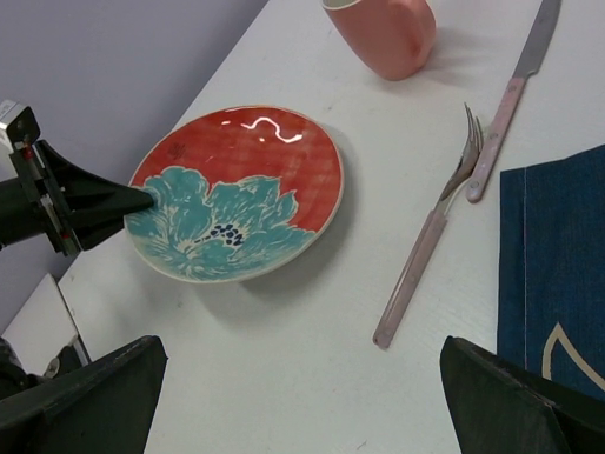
- When adding a border on one side to centre the navy cloth near (590,320), which side gets the border, right or left?
(A) left
(B) right
- (B)
- Suppose someone pokes the pink handle near (425,22) so it slides right in the picture; does it go toward the centre or away from the centre of the frame?
(A) away from the centre
(B) toward the centre
- (A)
